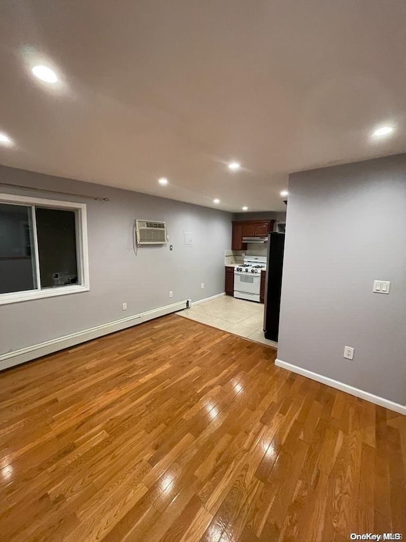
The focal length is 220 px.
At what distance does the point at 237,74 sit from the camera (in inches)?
41.4

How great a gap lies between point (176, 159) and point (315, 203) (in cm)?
150

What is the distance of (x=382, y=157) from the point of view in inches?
78.9

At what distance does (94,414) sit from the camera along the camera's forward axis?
2.00 meters

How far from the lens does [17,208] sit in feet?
8.95

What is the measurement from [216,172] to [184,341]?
94.3 inches

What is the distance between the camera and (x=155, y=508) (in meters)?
1.30

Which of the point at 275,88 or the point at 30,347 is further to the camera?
the point at 30,347

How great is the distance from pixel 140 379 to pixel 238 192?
299 centimetres

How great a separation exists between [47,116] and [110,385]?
2406mm

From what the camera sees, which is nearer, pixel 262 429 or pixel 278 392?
pixel 262 429

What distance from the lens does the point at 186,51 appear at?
932mm

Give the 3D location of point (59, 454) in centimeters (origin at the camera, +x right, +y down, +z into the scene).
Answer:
(-104, 132, 162)

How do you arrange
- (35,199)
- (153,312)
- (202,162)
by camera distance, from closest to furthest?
(202,162) → (35,199) → (153,312)

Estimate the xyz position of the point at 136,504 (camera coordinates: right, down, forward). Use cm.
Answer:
(-39, 137, 132)

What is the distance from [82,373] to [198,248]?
334 centimetres

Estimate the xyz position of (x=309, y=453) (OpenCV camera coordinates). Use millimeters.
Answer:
(790, 1346, 1662)

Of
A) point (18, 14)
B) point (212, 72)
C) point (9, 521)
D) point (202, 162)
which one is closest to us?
point (18, 14)

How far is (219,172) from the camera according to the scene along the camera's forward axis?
2.58 metres

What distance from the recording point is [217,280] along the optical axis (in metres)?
5.93

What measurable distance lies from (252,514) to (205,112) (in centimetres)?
236

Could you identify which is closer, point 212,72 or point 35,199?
point 212,72

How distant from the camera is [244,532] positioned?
3.93 feet
